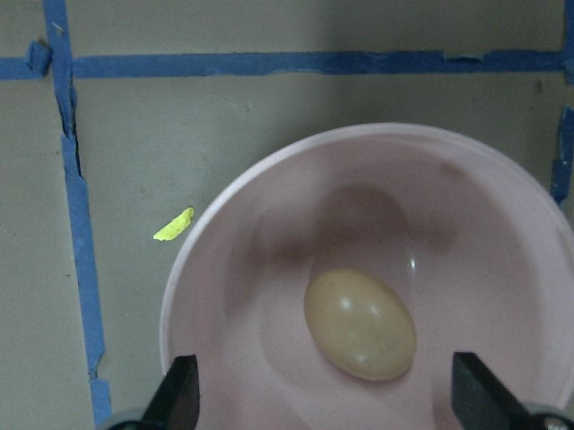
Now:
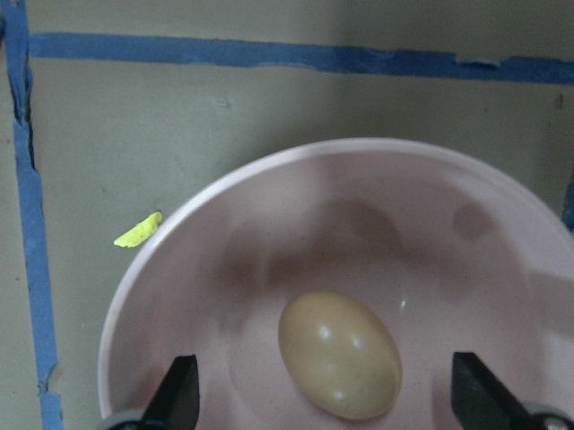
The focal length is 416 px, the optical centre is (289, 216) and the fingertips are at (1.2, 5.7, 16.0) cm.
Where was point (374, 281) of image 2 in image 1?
[386, 257]
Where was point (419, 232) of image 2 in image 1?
[422, 208]
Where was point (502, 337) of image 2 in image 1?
[503, 296]
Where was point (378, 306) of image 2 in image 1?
[391, 279]
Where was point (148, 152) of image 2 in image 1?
[180, 155]
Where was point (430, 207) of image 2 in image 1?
[429, 184]
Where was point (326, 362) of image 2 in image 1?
[347, 330]
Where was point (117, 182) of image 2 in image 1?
[153, 183]
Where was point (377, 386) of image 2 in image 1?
[394, 349]
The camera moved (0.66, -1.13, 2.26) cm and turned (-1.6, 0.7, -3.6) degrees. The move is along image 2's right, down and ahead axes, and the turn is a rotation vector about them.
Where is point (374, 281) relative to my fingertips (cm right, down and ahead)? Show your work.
Match in image 1: (386, 257)
Lens distortion: small
Without the rotation = (386, 257) rotated by (1.6, -0.7, 3.6) degrees = (378, 251)
Disparity in y = 251 - 281 = -30 px
Pixels from centre = 251 - 216 = 35 px
Depth = (focal length * move down - pixels from centre * move ahead) / disparity = (416 * (-1.13) - 35 * 2.26) / (-30) = (-470.08 - 79.1) / (-30) = -549.18 / (-30) = 18.3 cm
Right of the camera = (x - centre x) * depth / focal length = (374 - 289) * 18.3 / 416 = 3.7 cm
Down from the camera = (y - centre y) * depth / focal length = (281 - 216) * 18.3 / 416 = 2.9 cm
From the fingertips = (right, down, depth) - fingertips = (3.7, 2.9, 18.3) - (1.2, 5.7, 16.0) = (2.5, -2.8, 2.3) cm
Is that point where the fingertips would close? no
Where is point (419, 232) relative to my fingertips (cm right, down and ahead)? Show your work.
Match in image 1: (422, 208)
Lens distortion: small
Without the rotation = (422, 208) rotated by (1.6, -0.7, 3.6) degrees = (417, 205)
Disparity in y = 205 - 232 = -27 px
Pixels from centre = 205 - 216 = -11 px
Depth = (focal length * move down - pixels from centre * move ahead) / disparity = (416 * (-1.13) - (-11) * 2.26) / (-27) = (-470.08 - (-24.86)) / (-27) = -445.22 / (-27) = 16.5 cm
Right of the camera = (x - centre x) * depth / focal length = (419 - 289) * 16.5 / 416 = 5.2 cm
Down from the camera = (y - centre y) * depth / focal length = (232 - 216) * 16.5 / 416 = 0.6 cm
From the fingertips = (right, down, depth) - fingertips = (5.2, 0.6, 16.5) - (1.2, 5.7, 16.0) = (4.0, -5.1, 0.5) cm
Is that point where the fingertips would close? no
